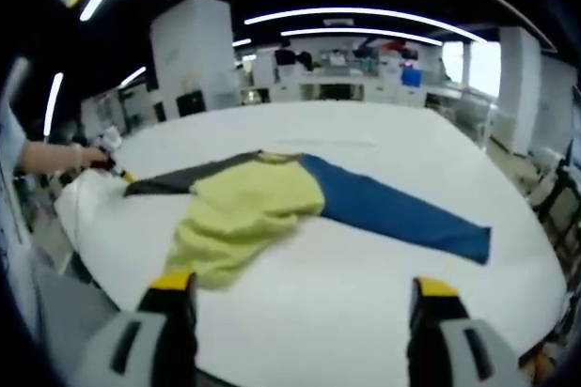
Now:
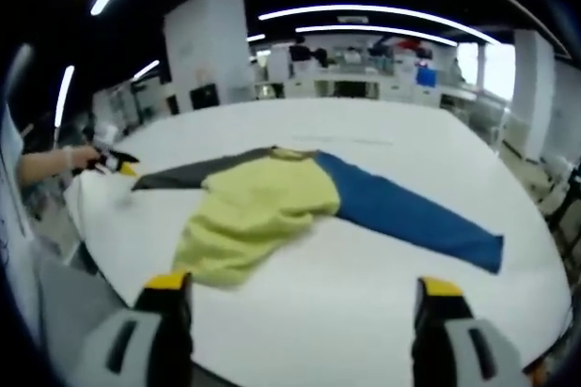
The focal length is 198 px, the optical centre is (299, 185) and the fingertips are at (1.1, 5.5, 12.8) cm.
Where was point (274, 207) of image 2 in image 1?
[259, 209]
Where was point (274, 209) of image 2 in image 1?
[260, 211]
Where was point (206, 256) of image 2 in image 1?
[196, 259]
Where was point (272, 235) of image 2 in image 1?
[257, 236]
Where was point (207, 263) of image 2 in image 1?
[198, 265]
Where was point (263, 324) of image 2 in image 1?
[253, 323]
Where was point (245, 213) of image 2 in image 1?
[232, 216]
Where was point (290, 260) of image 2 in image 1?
[278, 260]
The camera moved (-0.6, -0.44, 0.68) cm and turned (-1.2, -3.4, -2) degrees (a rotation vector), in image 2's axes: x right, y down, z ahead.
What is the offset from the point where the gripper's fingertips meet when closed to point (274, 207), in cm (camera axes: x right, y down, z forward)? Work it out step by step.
Same point in image 1: (259, 209)
Lens distortion: small
Corrected for the turn = (259, 209) rotated by (1.2, 3.4, 2) degrees = (270, 203)
Disparity in x = 270 − 274 = -4 px, too small to triangulate
Depth ≈ 28.8 cm
Right of the camera ≈ -3.8 cm
Down from the camera ≈ 3.2 cm
Offset = (right, down, depth) − fingertips = (-3.8, 3.2, 28.8) − (1.1, 5.5, 12.8) = (-4.9, -2.3, 16.0) cm
Between the fingers? no
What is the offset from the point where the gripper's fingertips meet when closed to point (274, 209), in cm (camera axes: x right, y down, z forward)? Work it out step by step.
Same point in image 1: (260, 211)
Lens distortion: small
Corrected for the turn = (260, 211) rotated by (1.2, 3.4, 2) degrees = (271, 205)
Disparity in y = 205 − 209 = -4 px, too small to triangulate
Depth ≈ 27.9 cm
Right of the camera = (x − centre x) × depth ÷ focal length = (274 − 299) × 27.9 ÷ 198 = -3.5 cm
Down from the camera = (y − centre y) × depth ÷ focal length = (209 − 185) × 27.9 ÷ 198 = 3.4 cm
Offset = (right, down, depth) − fingertips = (-3.5, 3.4, 27.9) − (1.1, 5.5, 12.8) = (-4.6, -2.1, 15.1) cm
Between the fingers? no
